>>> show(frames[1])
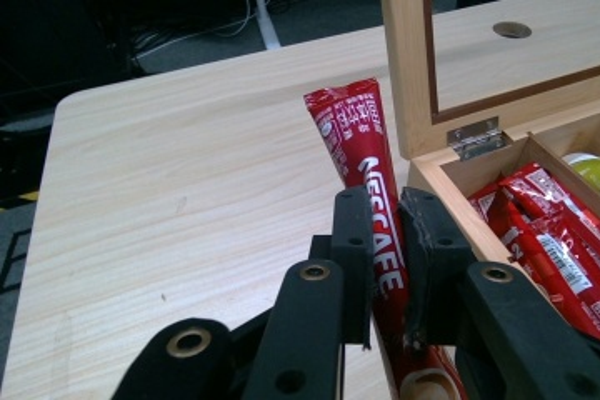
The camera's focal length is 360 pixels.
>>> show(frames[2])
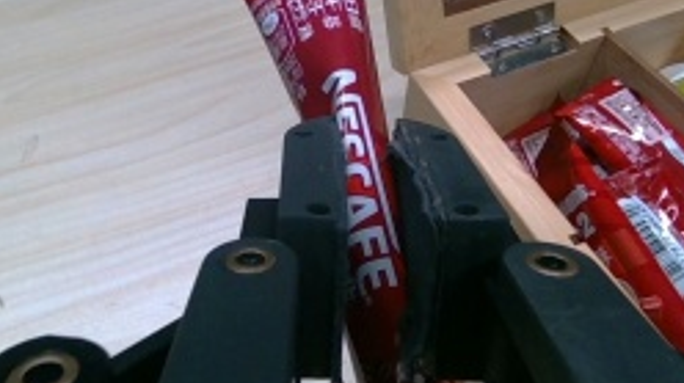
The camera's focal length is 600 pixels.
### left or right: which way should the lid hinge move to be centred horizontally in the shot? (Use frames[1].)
left

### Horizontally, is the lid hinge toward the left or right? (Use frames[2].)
right

